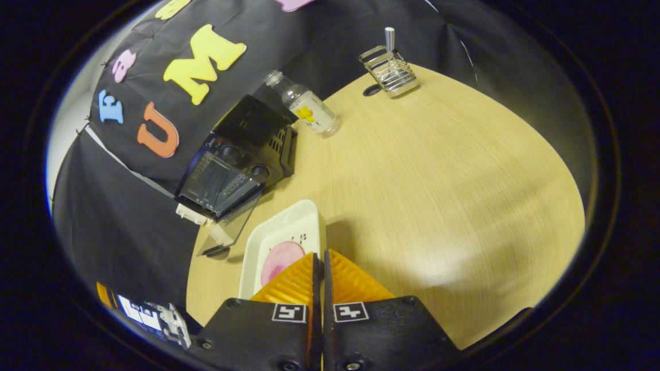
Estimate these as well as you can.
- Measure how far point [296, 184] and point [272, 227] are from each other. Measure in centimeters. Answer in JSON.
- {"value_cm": 14.7}
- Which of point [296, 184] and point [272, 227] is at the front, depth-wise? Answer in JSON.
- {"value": "point [272, 227]"}
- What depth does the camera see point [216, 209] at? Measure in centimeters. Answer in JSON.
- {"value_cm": 50.1}
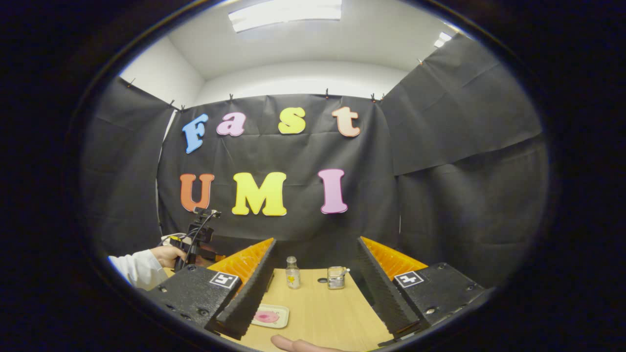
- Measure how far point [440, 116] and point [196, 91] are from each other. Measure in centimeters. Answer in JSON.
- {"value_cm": 292.9}
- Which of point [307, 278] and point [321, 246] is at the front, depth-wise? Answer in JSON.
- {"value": "point [307, 278]"}
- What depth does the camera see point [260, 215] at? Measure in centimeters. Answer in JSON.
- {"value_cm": 93.2}
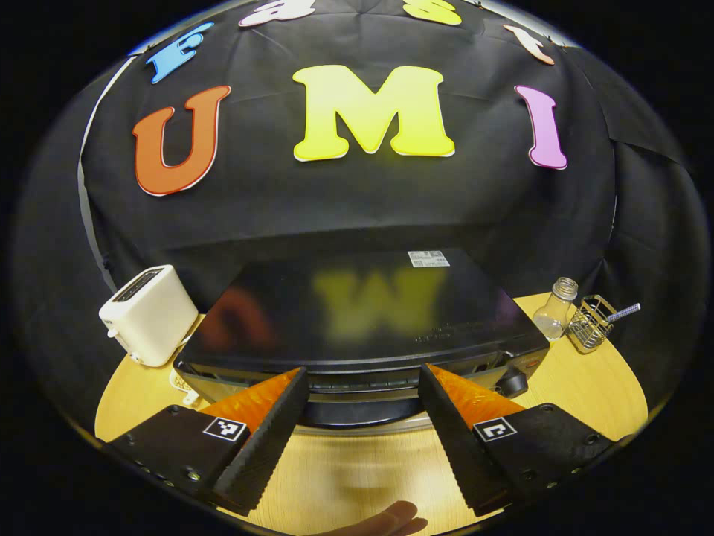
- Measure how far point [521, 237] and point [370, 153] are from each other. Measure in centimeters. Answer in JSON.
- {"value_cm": 42.9}
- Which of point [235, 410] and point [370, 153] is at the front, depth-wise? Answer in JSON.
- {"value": "point [235, 410]"}
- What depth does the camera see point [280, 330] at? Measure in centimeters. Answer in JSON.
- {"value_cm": 17.9}
